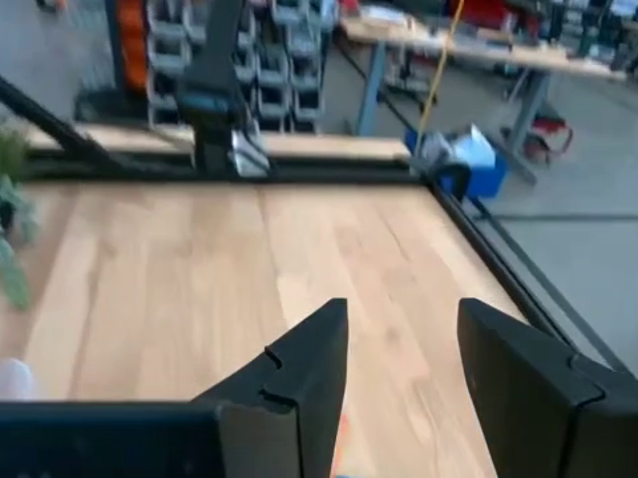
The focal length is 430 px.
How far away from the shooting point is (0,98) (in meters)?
0.528

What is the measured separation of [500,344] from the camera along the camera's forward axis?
7.7cm

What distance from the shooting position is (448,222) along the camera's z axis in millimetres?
665

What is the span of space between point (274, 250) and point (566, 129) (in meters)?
3.289

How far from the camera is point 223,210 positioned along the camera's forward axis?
1.997ft

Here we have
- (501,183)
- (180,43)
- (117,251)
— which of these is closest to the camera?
(117,251)

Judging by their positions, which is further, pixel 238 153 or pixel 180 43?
pixel 180 43

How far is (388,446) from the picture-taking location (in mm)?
366

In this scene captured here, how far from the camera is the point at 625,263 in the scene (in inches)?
82.68

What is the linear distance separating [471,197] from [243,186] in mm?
1993

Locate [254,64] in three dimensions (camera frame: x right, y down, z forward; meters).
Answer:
(-0.299, -0.824, 2.066)

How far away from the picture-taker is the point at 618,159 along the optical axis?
323.9cm

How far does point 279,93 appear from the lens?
84.92 inches

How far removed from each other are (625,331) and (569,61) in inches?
63.12

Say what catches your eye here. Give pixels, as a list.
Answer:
- dark band (493,266)

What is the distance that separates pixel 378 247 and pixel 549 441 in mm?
529

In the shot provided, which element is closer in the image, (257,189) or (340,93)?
(257,189)

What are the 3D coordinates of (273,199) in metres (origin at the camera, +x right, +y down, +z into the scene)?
(-0.066, -0.058, 0.646)
